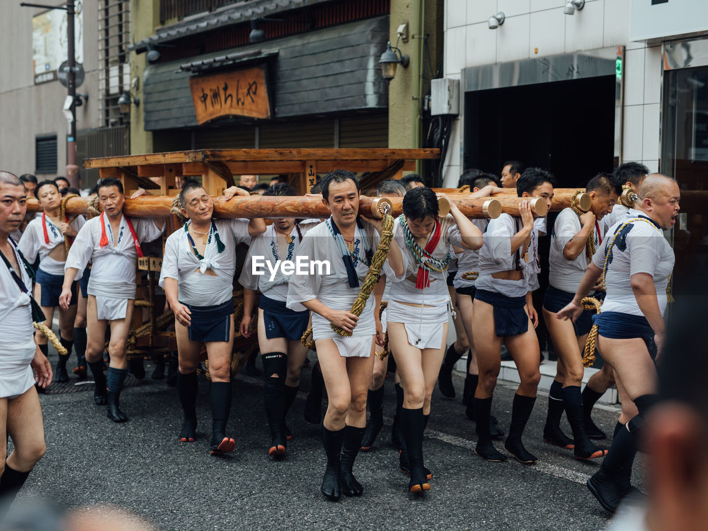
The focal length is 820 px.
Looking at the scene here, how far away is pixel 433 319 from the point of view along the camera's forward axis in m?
5.04

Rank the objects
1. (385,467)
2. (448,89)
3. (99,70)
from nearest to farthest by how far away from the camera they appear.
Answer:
1. (385,467)
2. (448,89)
3. (99,70)

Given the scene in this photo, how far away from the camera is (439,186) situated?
10.6m

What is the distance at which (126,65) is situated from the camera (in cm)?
1671

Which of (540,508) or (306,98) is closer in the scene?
(540,508)

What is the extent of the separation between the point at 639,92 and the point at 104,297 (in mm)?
5452

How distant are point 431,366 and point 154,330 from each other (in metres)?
3.20

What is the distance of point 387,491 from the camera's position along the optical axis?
16.5ft

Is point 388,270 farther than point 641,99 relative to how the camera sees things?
No

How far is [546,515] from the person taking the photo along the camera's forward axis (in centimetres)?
458

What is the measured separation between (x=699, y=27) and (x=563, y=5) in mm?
1897

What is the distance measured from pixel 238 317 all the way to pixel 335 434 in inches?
88.5

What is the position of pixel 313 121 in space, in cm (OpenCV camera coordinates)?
(-65, -232, 1310)

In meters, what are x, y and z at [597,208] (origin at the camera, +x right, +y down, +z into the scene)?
(1.67, -0.39, 5.59)

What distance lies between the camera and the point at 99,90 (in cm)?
1768

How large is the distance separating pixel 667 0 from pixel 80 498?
649cm

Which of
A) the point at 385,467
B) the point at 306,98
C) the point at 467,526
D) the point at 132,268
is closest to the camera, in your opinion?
the point at 467,526

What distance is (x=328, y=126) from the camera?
507 inches

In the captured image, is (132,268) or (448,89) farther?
(448,89)

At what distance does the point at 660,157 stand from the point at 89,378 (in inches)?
239

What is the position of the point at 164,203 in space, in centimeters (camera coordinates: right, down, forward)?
(-158, -52, 681)

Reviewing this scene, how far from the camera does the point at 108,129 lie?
678 inches

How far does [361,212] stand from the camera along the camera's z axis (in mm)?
5129
